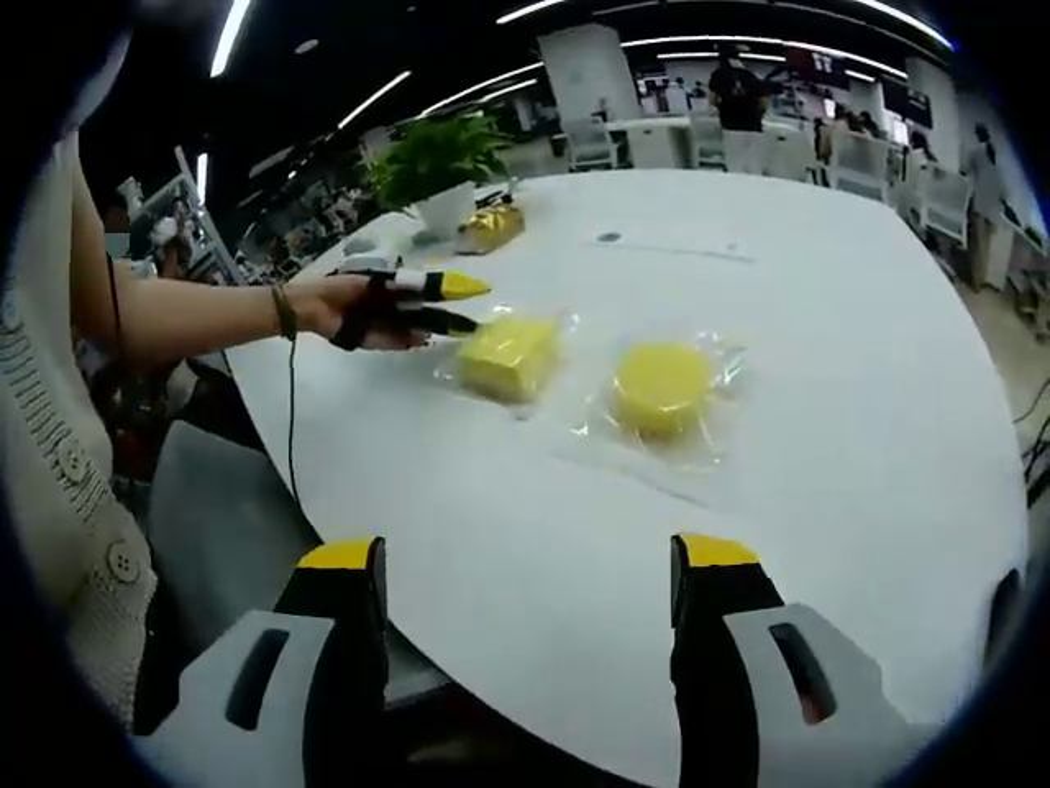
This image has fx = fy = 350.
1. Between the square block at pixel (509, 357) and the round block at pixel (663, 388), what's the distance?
5.7 inches or so.
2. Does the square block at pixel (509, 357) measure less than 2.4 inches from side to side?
No.
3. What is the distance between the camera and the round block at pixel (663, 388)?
The depth is 9.8 inches.
